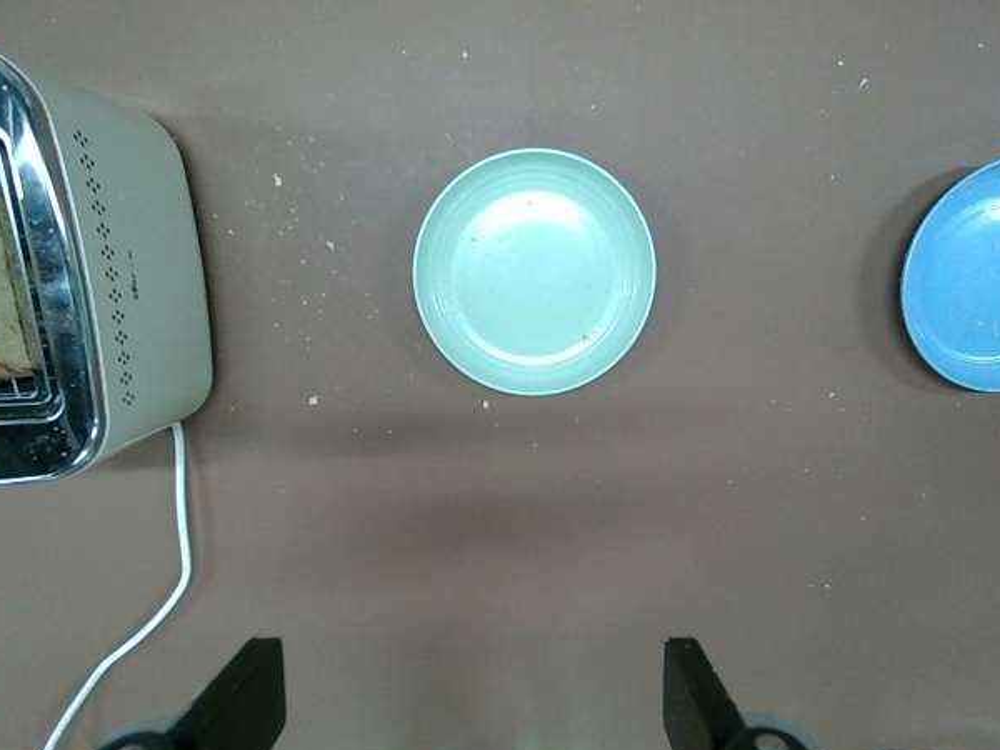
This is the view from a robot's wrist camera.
Q: Using clock directions with 12 straight ahead, is the toaster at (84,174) nearer 3 o'clock or 9 o'clock for someone in front of the camera facing it?
A: 3 o'clock.
Q: Is the right half of the image free of the toaster?
A: Yes.
